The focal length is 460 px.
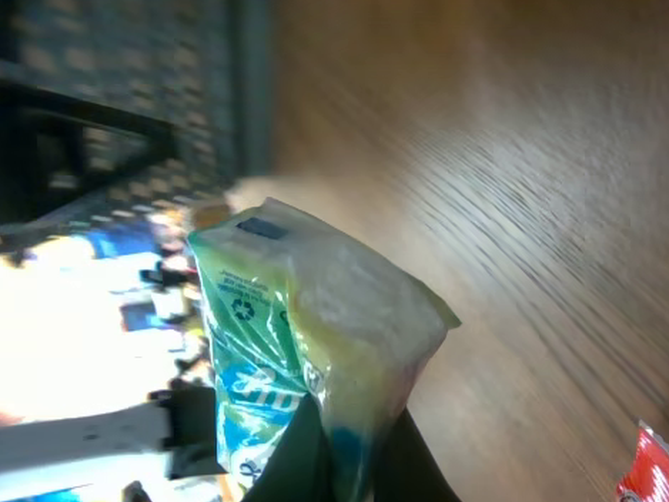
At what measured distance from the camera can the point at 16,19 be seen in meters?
0.26

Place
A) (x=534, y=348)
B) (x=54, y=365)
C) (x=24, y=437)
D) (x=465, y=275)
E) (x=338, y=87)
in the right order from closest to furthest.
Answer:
(x=534, y=348)
(x=465, y=275)
(x=338, y=87)
(x=24, y=437)
(x=54, y=365)

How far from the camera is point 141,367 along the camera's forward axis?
9.443 feet

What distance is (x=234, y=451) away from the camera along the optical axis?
11.7 centimetres

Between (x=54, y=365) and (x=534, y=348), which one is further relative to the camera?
(x=54, y=365)

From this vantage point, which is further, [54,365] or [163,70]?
[54,365]

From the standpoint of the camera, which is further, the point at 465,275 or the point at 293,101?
the point at 293,101

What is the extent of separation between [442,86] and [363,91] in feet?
0.28

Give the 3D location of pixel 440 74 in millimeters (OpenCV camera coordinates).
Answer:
(48, -79, 206)

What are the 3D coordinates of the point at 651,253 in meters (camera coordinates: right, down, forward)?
(0.091, 0.001, 0.128)

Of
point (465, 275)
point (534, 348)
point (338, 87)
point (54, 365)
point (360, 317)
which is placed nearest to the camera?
point (360, 317)

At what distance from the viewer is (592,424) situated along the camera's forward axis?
16.0 cm

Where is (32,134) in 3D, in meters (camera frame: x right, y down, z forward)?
(-0.144, -0.055, 0.224)

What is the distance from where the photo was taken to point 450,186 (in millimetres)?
216

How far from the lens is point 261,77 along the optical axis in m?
0.47

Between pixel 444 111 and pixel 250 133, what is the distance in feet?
1.12

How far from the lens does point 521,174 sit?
17.0 cm

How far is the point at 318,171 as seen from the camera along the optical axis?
0.39 metres

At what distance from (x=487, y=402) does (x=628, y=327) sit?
96mm

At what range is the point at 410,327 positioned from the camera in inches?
3.39

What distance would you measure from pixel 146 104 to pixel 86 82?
53 millimetres

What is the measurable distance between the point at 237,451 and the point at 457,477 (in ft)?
0.63

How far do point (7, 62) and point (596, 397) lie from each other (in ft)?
1.10
